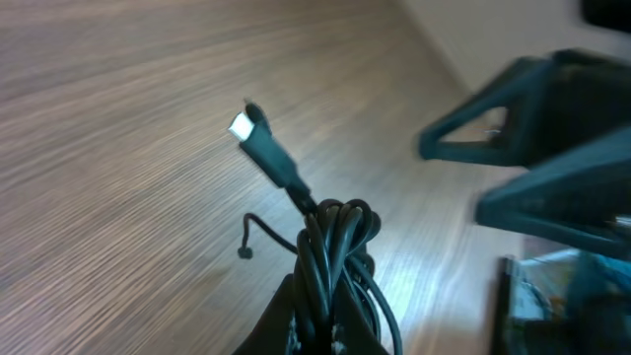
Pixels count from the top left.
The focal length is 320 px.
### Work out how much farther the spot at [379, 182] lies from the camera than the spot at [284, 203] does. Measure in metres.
0.102 m

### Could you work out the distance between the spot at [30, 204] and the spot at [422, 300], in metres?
0.369 m

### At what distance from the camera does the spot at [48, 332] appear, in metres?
0.174 m

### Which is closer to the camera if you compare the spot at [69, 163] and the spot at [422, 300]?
The spot at [69, 163]

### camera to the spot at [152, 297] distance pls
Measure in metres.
0.210 m

